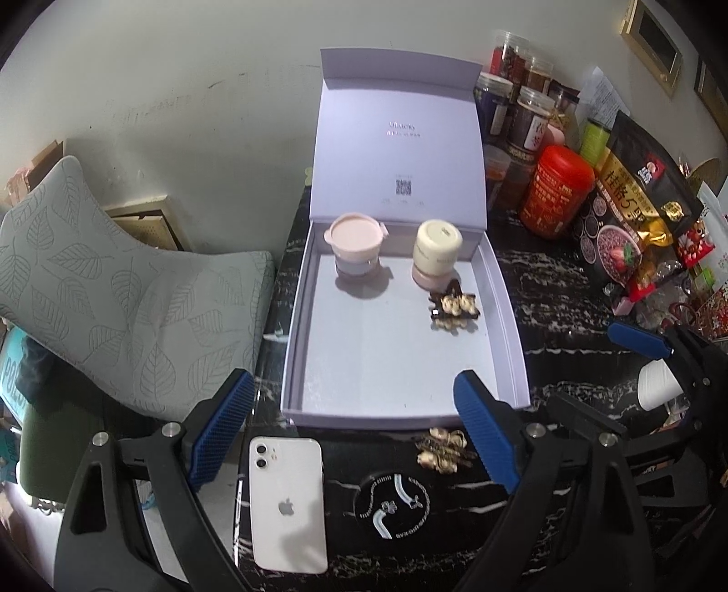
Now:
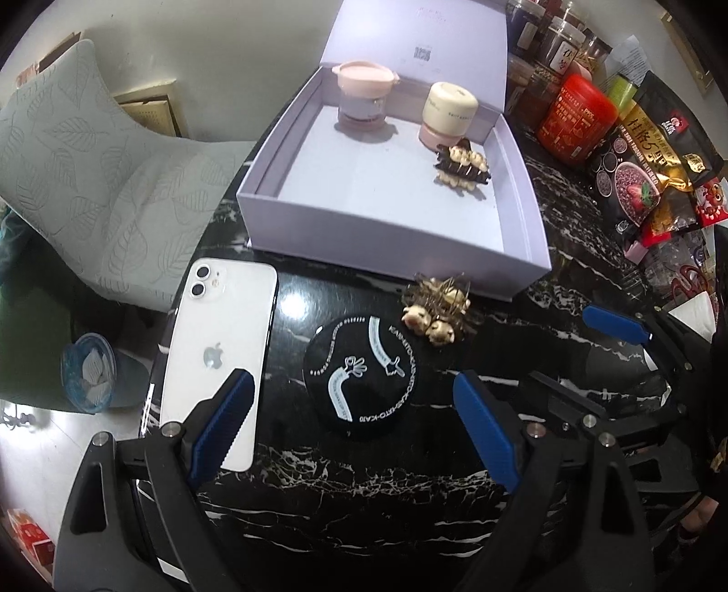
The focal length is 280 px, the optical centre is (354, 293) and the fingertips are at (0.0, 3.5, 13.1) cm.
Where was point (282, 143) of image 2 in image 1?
[297, 332]
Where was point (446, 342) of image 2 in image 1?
[451, 472]
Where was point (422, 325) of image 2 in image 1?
[433, 465]
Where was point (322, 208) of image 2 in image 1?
[348, 418]
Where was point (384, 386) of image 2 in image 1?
[410, 515]
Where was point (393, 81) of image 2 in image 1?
[383, 239]
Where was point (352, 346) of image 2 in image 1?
[385, 495]
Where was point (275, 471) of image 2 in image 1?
[343, 568]
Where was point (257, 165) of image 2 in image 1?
[287, 375]
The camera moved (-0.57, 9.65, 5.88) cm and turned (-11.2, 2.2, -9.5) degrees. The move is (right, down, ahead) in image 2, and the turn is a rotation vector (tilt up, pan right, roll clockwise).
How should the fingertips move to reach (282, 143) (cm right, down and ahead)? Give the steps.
In image 1: (297, 332)
Lens distortion: too large to triangulate
Depth by eye ≈ 19.5 cm
Right of the camera ≈ -5.7 cm
Down from the camera ≈ -11.9 cm
Offset = (right, down, depth) − fingertips = (-5.7, -11.9, 19.5) − (0.0, 3.5, 13.1) = (-5.7, -15.4, 6.4) cm
Between the fingers? no
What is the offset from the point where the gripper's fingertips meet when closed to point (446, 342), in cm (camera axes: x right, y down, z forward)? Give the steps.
In image 1: (451, 472)
Lens distortion: too large to triangulate
Depth by eye ≈ 17.3 cm
Right of the camera ≈ 6.0 cm
Down from the camera ≈ 3.2 cm
Offset = (right, down, depth) − fingertips = (6.0, 3.2, 17.3) − (0.0, 3.5, 13.1) = (6.0, -0.3, 4.2) cm
Between the fingers? no
